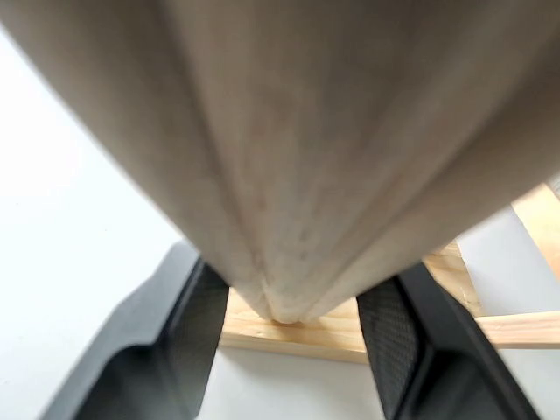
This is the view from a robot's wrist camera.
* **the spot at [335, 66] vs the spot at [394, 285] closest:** spot at [335, 66]
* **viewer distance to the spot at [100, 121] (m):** 0.04
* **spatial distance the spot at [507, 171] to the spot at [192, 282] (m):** 0.06
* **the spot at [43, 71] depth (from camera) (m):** 0.04
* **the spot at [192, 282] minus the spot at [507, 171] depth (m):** 0.03
